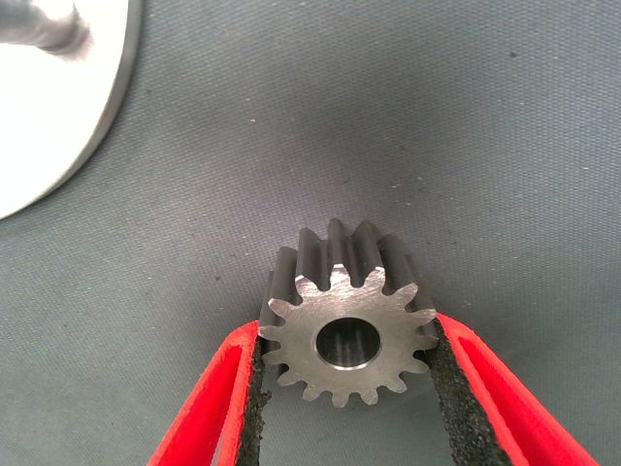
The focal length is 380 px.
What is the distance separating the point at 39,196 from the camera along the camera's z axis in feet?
0.307

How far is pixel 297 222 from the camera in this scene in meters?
0.102

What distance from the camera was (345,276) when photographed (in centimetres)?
7.8

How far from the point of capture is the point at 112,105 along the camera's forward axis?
0.086m

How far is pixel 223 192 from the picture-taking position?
98 millimetres

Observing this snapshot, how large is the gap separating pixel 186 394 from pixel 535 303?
0.118m

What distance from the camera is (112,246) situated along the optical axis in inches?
4.11

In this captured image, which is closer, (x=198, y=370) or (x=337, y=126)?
(x=337, y=126)

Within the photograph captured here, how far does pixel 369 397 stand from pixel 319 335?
2.0 centimetres

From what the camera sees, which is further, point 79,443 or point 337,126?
point 79,443

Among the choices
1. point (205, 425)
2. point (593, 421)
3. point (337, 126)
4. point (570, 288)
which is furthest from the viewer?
point (593, 421)

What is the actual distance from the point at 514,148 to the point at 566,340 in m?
0.069

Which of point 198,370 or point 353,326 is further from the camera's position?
point 198,370

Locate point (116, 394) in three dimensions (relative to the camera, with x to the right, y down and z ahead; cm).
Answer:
(-6.8, 5.4, 12.8)

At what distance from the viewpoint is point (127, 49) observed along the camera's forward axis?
0.080 metres

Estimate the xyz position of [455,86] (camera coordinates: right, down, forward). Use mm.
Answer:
(34, -36, 88)

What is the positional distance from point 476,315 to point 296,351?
0.203 ft

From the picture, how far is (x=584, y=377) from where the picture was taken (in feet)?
0.416

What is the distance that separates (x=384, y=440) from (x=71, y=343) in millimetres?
115

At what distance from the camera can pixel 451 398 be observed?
0.252 ft

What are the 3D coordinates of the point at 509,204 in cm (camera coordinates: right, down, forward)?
(5.3, -0.9, 10.1)

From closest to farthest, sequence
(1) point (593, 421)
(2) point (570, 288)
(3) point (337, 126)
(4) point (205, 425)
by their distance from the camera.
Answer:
(4) point (205, 425) < (3) point (337, 126) < (2) point (570, 288) < (1) point (593, 421)

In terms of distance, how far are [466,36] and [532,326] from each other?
88mm
